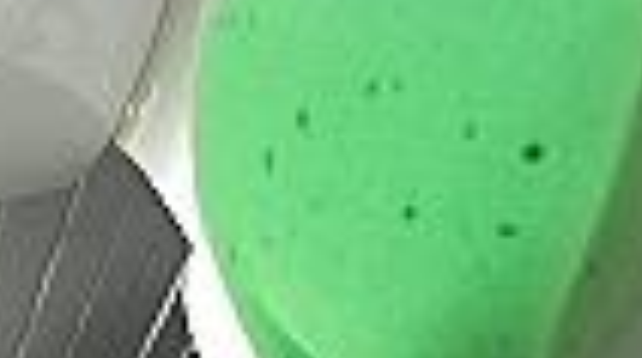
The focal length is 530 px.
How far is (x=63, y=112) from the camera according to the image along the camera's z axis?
1.072 ft

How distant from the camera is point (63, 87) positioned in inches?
12.40

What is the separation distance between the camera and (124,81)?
1.112 feet

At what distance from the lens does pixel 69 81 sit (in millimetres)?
314

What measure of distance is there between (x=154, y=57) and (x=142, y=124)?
0.050 metres

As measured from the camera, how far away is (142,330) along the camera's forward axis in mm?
931

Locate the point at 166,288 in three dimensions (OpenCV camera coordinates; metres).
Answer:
(-0.267, 0.189, 0.905)

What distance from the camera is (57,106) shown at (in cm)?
32.0

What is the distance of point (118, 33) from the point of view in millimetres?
315

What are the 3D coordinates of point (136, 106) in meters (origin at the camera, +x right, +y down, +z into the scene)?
(-0.128, -0.050, 0.363)

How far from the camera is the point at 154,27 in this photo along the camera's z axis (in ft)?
1.070

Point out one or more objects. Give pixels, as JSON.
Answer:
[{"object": "sponge", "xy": [451, 154]}]
